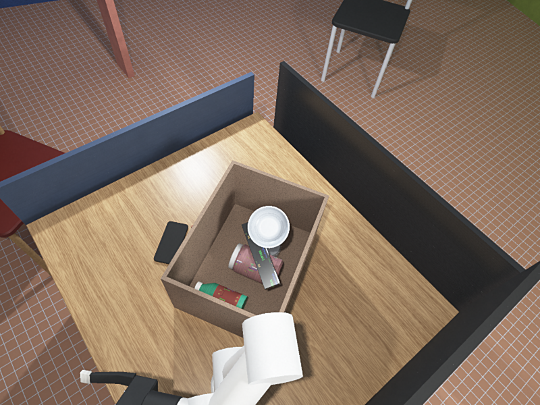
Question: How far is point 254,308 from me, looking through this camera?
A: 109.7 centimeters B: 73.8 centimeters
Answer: A

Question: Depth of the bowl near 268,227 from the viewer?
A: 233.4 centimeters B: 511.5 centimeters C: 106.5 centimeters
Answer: C

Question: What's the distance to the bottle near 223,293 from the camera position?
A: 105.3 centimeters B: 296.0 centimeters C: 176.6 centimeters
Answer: A

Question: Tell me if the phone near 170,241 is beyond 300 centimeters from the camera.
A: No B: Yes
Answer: A

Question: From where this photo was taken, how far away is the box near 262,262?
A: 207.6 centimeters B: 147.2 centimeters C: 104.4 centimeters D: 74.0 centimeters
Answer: C

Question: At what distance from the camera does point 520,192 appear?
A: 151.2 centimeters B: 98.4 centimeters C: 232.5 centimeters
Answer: C

